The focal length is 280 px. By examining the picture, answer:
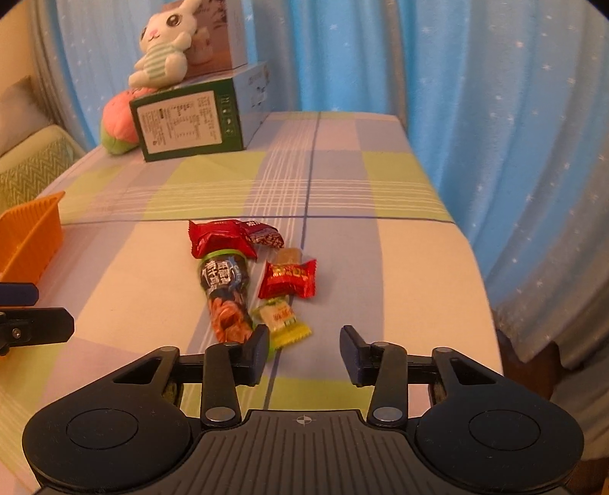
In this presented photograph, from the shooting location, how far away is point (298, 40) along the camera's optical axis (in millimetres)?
548

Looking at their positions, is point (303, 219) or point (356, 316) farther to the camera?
point (303, 219)

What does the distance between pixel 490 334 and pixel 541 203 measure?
680 mm

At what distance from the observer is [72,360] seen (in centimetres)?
18.7

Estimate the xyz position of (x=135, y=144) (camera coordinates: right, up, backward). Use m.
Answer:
(-0.370, 0.233, -0.522)

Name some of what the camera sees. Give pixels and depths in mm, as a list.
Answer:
- white plush rabbit (162, 52): 360 mm
- long green-and-black packet (225, 293): 211 mm
- green box (187, 121): 416 mm
- yellow-green candy (281, 319): 205 mm
- dark red candy (263, 236): 260 mm
- red packet (218, 237): 251 mm

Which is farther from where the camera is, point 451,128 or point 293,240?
point 451,128

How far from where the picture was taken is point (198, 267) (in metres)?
0.247

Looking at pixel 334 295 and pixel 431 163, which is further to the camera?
pixel 431 163

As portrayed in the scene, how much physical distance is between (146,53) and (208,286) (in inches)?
18.43

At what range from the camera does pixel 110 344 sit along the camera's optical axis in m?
0.202

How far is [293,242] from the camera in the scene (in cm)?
28.2

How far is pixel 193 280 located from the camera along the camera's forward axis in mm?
254

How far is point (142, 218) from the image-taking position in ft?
1.096

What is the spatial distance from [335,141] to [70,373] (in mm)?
483

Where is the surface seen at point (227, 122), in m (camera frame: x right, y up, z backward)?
(-0.123, 0.202, -0.417)

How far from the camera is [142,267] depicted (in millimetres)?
269

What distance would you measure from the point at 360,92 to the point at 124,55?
0.877 metres
